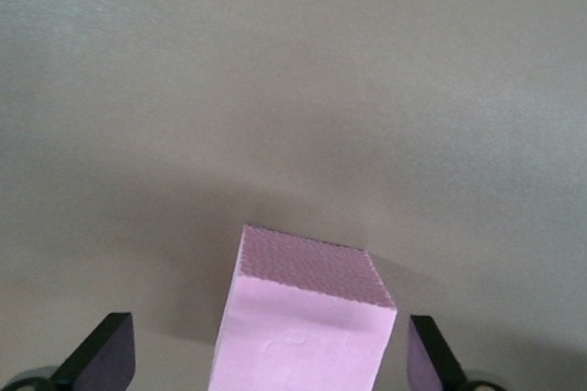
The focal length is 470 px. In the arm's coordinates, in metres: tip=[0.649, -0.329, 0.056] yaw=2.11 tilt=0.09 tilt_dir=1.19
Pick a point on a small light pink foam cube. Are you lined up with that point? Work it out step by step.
Small light pink foam cube: pixel (310, 310)
Where the gripper would land: (270, 337)
Error right in the picture ≈ 0.014 m
Error up in the picture ≈ 0.010 m
Picture right, in the arm's axes = (cos(yaw), sin(yaw)) = (cos(2.11), sin(2.11)) = (-0.513, 0.858)
Picture up, in the arm's axes = (-sin(yaw), cos(yaw)) = (-0.858, -0.513)
Move = error right × picture right + error up × picture up = 0.014 × (-0.513, 0.858) + 0.010 × (-0.858, -0.513) = (-0.016, 0.007) m
Target = tip + move = (0.649, -0.329) + (-0.016, 0.007) = (0.633, -0.322) m
Distance to move = √((-0.016)² + 0.007²) = 0.017 m
Lined up (within 0.02 m)? 0.017 < 0.02, so yes
